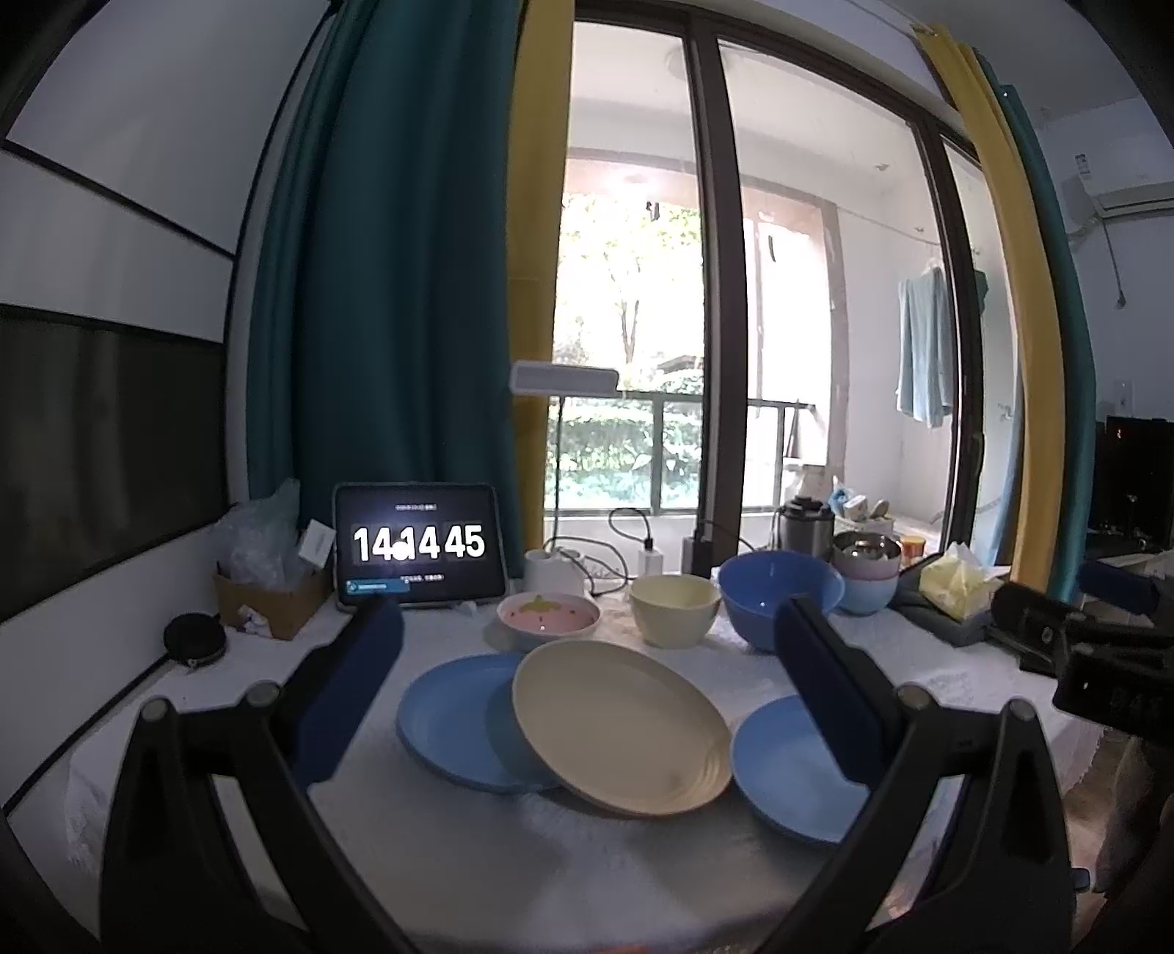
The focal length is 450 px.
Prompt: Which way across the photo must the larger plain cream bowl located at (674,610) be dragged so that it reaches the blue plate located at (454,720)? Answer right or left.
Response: left

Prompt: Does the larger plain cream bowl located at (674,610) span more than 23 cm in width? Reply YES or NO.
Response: NO

